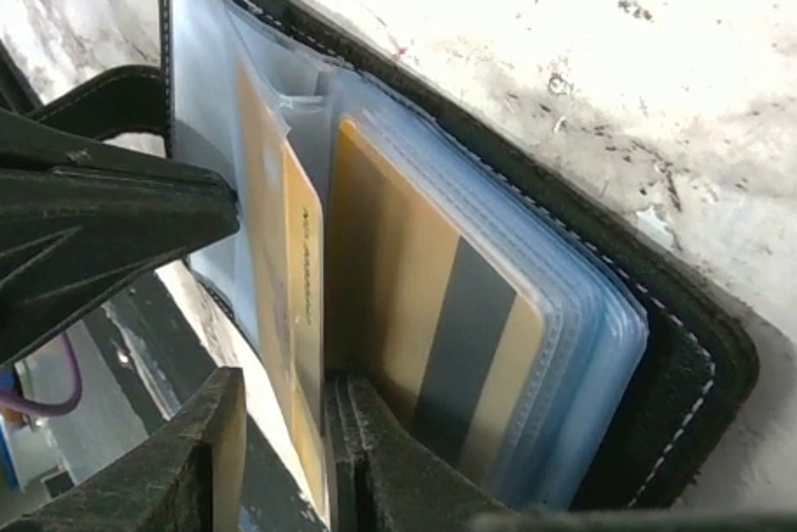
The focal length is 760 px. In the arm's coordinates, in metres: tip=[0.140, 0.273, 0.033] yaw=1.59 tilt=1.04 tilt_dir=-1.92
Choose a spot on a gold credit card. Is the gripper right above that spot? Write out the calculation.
Gold credit card: at (282, 203)
Spot straight below the gripper: (301, 374)
Error right in the image ≈ -0.010 m
Error up in the image ≈ 0.032 m
Image right, in the arm's axes = (cos(yaw), sin(yaw)) = (cos(1.59), sin(1.59)) = (-0.019, 1.000)
Image up, in the arm's axes = (-sin(yaw), cos(yaw)) = (-1.000, -0.019)
Move = error right * image right + error up * image up = -0.010 * (-0.019, 1.000) + 0.032 * (-1.000, -0.019) = (-0.032, -0.011) m
New position = tip + move = (0.140, 0.273) + (-0.032, -0.011) = (0.108, 0.262) m
Distance to move = sqrt((-0.032)^2 + (-0.011)^2) = 0.034 m
Lined up (within 0.02 m)? 0.034 >= 0.02, so no
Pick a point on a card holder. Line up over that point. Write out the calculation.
Card holder: at (236, 18)
Spot straight below the gripper: (301, 374)
Error right in the image ≈ -0.040 m
Error up in the image ≈ 0.060 m
Image right, in the arm's axes = (cos(yaw), sin(yaw)) = (cos(1.59), sin(1.59)) = (-0.019, 1.000)
Image up, in the arm's axes = (-sin(yaw), cos(yaw)) = (-1.000, -0.019)
Move = error right * image right + error up * image up = -0.040 * (-0.019, 1.000) + 0.060 * (-1.000, -0.019) = (-0.059, -0.041) m
New position = tip + move = (0.140, 0.273) + (-0.059, -0.041) = (0.081, 0.232) m
Distance to move = sqrt((-0.059)^2 + (-0.041)^2) = 0.072 m
Lined up to begin with (within 0.02 m)? 0.072 >= 0.02, so no
